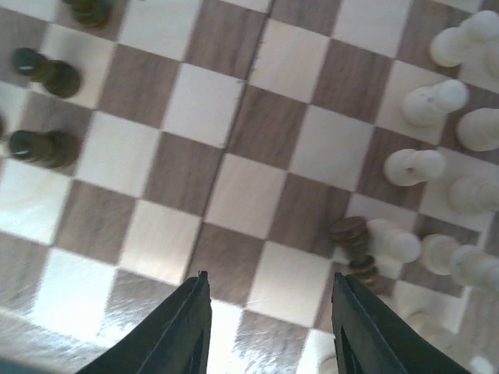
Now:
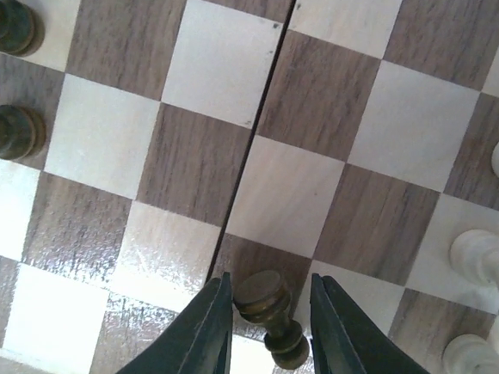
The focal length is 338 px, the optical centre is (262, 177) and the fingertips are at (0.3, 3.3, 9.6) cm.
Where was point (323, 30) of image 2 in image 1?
[270, 85]
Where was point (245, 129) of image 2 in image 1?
[218, 149]
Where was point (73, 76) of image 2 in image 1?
[101, 113]
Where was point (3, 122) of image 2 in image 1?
[53, 142]
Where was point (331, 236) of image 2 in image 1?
[279, 224]
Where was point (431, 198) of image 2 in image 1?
[346, 195]
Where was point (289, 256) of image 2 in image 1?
[250, 238]
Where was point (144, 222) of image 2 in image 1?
[146, 214]
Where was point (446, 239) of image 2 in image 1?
[358, 224]
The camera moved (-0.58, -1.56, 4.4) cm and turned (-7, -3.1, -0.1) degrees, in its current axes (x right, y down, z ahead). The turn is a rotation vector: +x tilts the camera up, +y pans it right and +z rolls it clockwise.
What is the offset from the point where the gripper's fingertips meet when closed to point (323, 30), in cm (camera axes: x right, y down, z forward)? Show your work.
Match in image 1: (270, 85)
Lens distortion: small
Corrected for the turn = (270, 85) rotated by (7, 3.1, 0.1) degrees = (289, 39)
Shift in x = 289 - 323 = -34 px
Pixels from centre = 289 - 262 = 27 px
Depth = (focal length · move right - pixels from centre · move ahead) / shift = (338 · (-0.58) - 27 · 4.4) / (-34) = (-196.04 - 118.8) / (-34) = -314.84 / (-34) = 9.3 cm
Right of the camera = (x - centre x) · depth / focal length = (323 - 262) · 9.3 / 338 = 1.7 cm
Down from the camera = (y - centre y) · depth / focal length = (30 - 177) · 9.3 / 338 = -4.0 cm
From the fingertips = (right, down, depth) - fingertips = (1.7, -4.0, 9.3) - (0.3, 3.3, 9.6) = (1.4, -7.3, -0.3) cm
Would the fingertips close on that exact spot? no
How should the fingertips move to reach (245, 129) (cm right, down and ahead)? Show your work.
Match in image 1: (218, 149)
Lens distortion: small
Corrected for the turn = (218, 149) rotated by (7, 3.1, 0.1) degrees = (236, 107)
Shift in y = 107 - 129 = -22 px
Pixels from centre = 107 - 177 = -70 px
Depth = (focal length · move down - pixels from centre · move ahead) / shift = (338 · (-1.56) - (-70) · 4.4) / (-22) = (-527.28 - (-308)) / (-22) = -219.28 / (-22) = 10.0 cm
Right of the camera = (x - centre x) · depth / focal length = (245 - 262) · 10.0 / 338 = -0.5 cm
Down from the camera = (y - centre y) · depth / focal length = (129 - 177) · 10.0 / 338 = -1.4 cm
From the fingertips = (right, down, depth) - fingertips = (-0.5, -1.4, 10.0) - (0.3, 3.3, 9.6) = (-0.8, -4.7, 0.4) cm
Would the fingertips close on that exact spot? no
